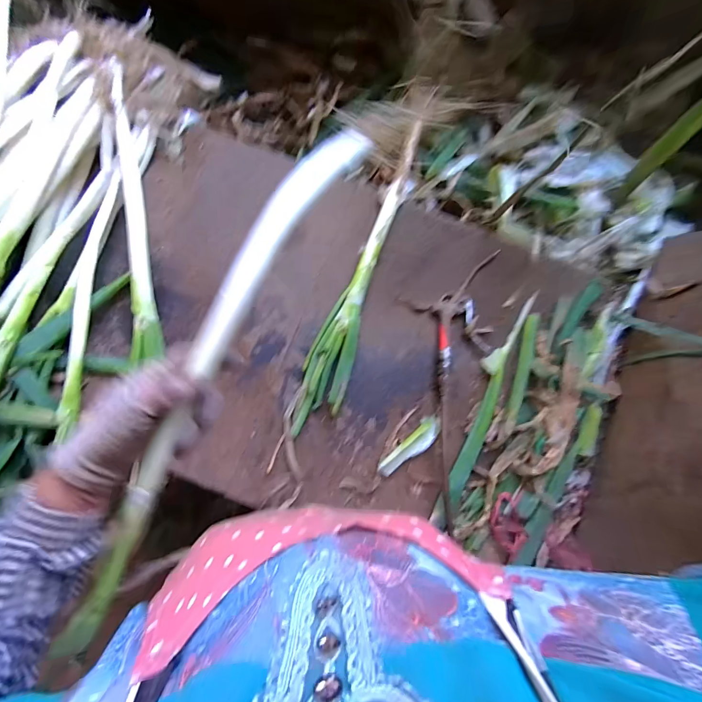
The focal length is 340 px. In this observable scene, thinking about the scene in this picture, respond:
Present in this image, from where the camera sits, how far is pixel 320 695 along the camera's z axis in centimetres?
17.6

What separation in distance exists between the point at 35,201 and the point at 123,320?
0.701 feet

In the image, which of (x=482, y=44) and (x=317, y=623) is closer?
(x=317, y=623)

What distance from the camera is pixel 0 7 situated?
1.457 feet

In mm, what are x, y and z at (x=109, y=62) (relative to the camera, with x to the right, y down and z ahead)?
(-386, -460, 513)

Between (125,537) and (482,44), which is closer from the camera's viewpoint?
(125,537)

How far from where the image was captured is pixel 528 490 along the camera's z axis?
0.554m

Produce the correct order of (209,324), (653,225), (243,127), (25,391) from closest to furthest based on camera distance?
1. (209,324)
2. (25,391)
3. (653,225)
4. (243,127)

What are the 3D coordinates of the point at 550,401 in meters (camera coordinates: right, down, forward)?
(0.327, 0.081, 0.580)

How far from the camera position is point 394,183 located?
0.581m

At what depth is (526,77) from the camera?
0.691 metres

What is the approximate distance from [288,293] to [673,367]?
57.1 centimetres

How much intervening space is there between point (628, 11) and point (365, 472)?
3.166 feet

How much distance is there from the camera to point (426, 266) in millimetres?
604

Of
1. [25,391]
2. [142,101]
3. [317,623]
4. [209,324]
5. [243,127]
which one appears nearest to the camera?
[317,623]

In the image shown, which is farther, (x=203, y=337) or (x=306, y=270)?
(x=306, y=270)

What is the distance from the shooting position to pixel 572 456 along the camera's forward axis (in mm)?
570

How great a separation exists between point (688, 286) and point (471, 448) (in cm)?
39.3

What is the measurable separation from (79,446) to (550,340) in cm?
64.4

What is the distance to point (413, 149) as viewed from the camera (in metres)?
0.602

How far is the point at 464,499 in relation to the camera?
1.849ft

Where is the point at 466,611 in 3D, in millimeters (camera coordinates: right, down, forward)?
(73, 166, 227)

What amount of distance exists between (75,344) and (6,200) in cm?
23.3
